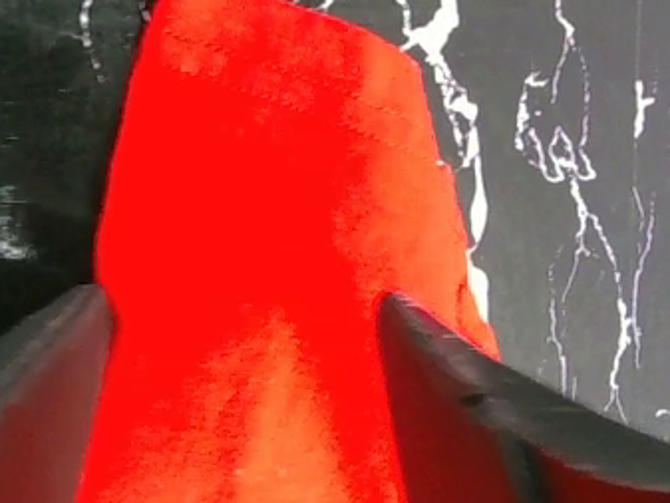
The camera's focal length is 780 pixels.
Question: How far does the red cloth @ (x=281, y=193) lie from the point of view of this shot? Use a full sentence.
Answer: Measured from the camera, the red cloth @ (x=281, y=193) is 15.8 cm away.

Question: Quick one: lateral offset from the jaws to the red cloth @ (x=281, y=193)? Use a full sentence.
Answer: Centering the tool tip on the red cloth @ (x=281, y=193) calls for a sideways translation of 0.9 cm to the right.

